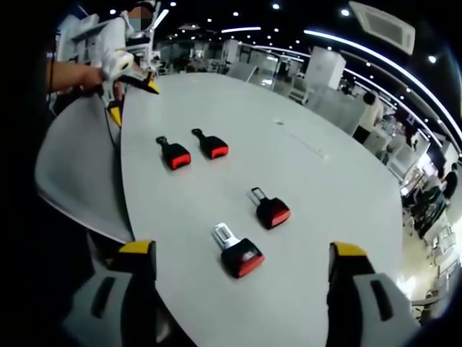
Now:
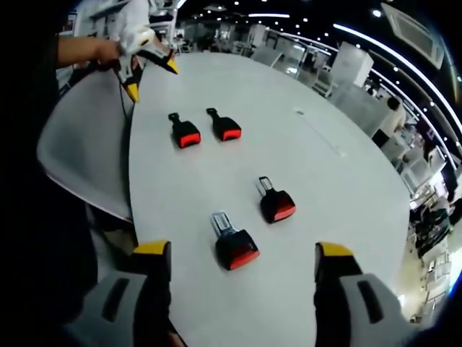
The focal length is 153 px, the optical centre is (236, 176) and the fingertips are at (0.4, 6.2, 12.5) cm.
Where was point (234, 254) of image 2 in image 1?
[240, 262]
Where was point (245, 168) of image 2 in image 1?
[236, 182]
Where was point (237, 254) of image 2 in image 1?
[243, 261]
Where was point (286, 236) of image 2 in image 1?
[286, 239]
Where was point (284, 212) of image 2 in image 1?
[279, 217]
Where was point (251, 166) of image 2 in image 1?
[241, 179]
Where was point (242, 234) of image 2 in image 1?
[244, 242]
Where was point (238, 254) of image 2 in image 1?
[244, 262]
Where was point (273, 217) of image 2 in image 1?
[270, 223]
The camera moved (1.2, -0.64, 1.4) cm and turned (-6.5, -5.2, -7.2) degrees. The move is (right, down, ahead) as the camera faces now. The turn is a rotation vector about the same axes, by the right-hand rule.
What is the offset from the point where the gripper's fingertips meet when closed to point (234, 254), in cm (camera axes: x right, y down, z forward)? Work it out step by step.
Match in image 1: (240, 262)
Lens distortion: too large to triangulate
Estimated depth ≈ 18.0 cm
Right of the camera ≈ -0.2 cm
Down from the camera ≈ 10.1 cm
Offset = (right, down, depth) - fingertips = (-0.2, 10.1, 18.0) - (0.4, 6.2, 12.5) = (-0.6, 3.9, 5.5) cm
If I closed now, would that point be between the fingertips? no
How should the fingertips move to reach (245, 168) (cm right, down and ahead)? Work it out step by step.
Match in image 1: (236, 182)
Lens distortion: small
Corrected for the turn = (236, 182) rotated by (6.5, 5.2, 7.2) degrees = (250, 165)
Shift in x = 250 - 245 = 5 px, too small to triangulate
Estimated depth ≈ 30.4 cm
Right of the camera = (x - centre x) · depth / focal length = (245 - 236) · 30.4 / 153 = 1.8 cm
Down from the camera = (y - centre y) · depth / focal length = (168 - 176) · 30.4 / 153 = -1.6 cm
Offset = (right, down, depth) - fingertips = (1.8, -1.6, 30.4) - (0.4, 6.2, 12.5) = (1.4, -7.8, 17.9) cm
If I closed now, would that point be between the fingertips? no
